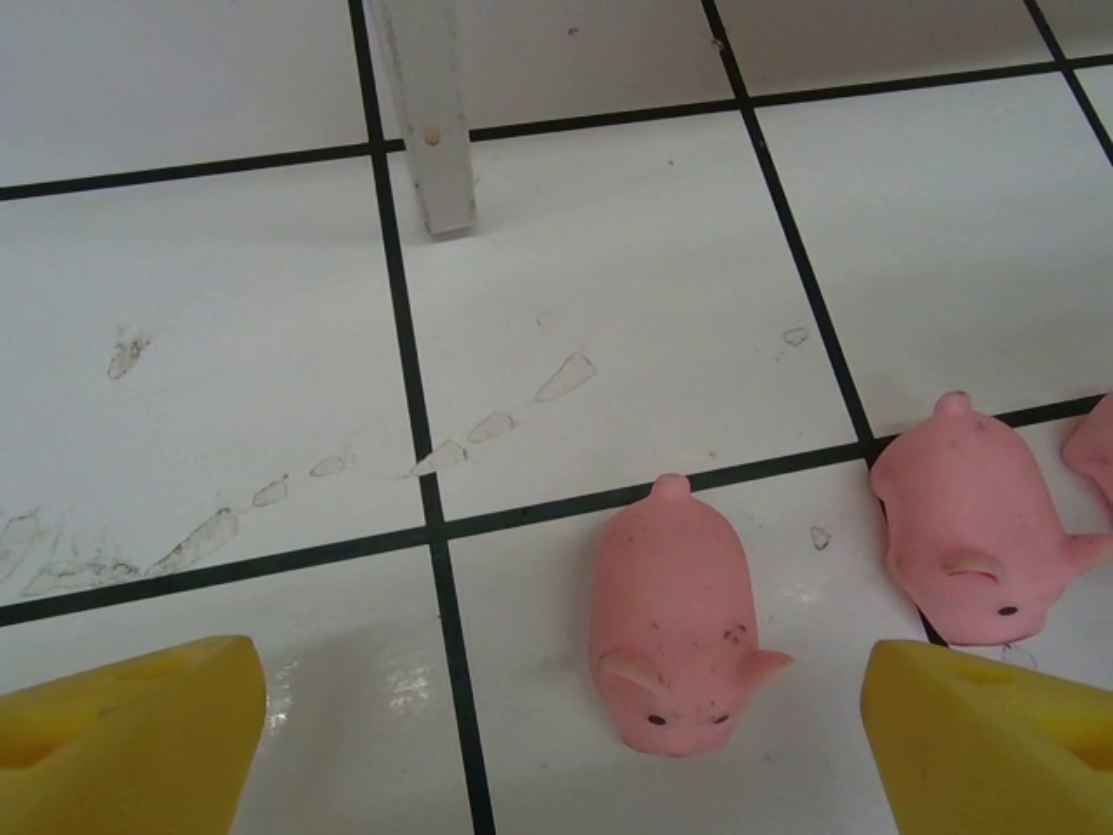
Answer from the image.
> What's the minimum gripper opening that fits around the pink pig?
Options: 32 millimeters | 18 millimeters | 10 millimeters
32 millimeters
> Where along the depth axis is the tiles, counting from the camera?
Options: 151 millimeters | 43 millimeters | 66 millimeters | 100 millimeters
151 millimeters
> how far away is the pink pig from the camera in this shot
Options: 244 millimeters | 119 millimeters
119 millimeters
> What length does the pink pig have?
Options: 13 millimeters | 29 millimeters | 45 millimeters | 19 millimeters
45 millimeters
